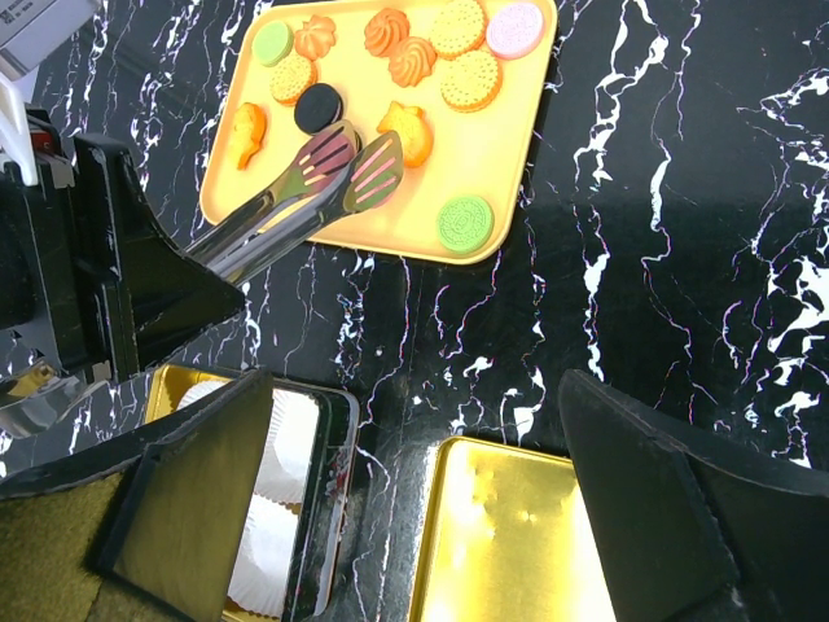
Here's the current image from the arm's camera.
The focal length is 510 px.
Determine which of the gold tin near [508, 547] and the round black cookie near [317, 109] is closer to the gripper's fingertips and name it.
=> The gold tin
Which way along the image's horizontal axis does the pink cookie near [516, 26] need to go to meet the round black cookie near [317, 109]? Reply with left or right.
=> Left
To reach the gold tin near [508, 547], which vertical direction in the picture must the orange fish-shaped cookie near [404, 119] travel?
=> Down
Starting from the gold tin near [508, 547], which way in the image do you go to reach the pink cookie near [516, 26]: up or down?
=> Up
